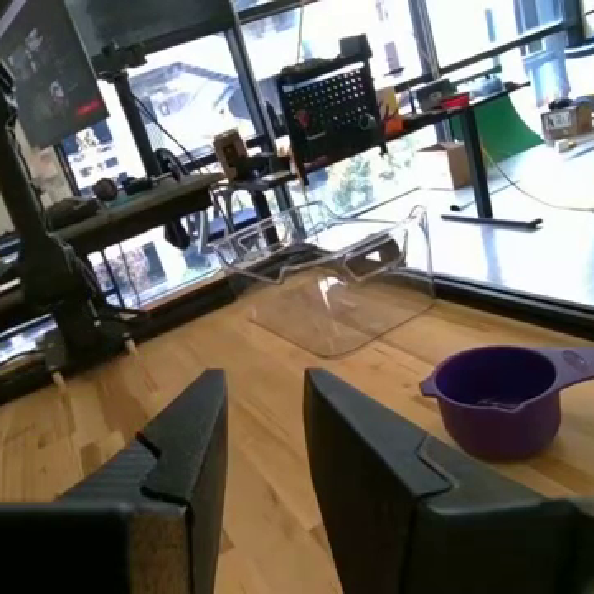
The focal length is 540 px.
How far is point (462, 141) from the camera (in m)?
3.647
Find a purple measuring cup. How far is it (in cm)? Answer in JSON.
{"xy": [497, 385], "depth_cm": 36.5}
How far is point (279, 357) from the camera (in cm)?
58.0
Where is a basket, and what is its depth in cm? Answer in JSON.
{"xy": [329, 271], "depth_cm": 76.8}
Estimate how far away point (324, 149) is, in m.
2.367
